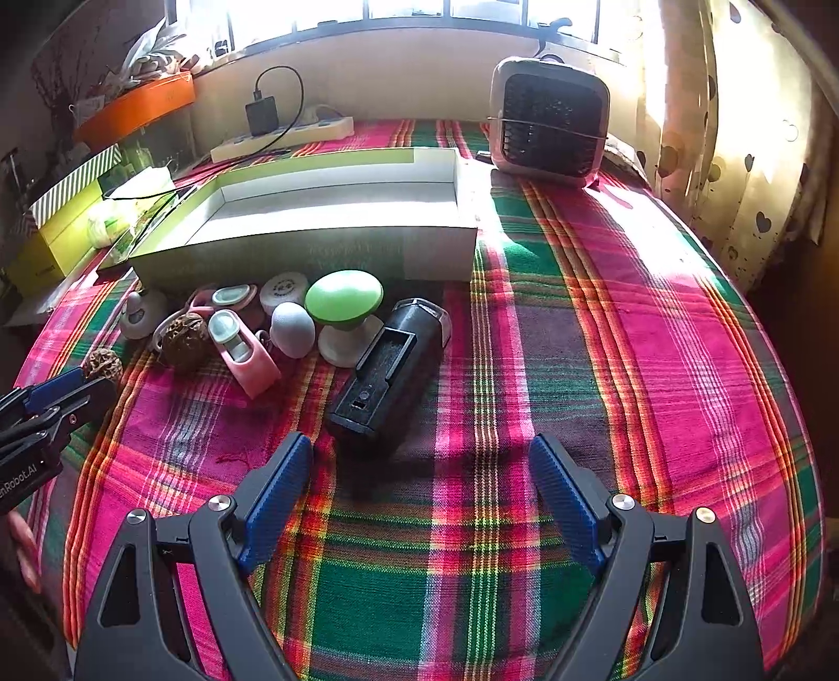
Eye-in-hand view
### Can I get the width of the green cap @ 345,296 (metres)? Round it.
0.03 metres

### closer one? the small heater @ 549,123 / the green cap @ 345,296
the green cap

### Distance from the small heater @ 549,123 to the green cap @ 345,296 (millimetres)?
265 millimetres

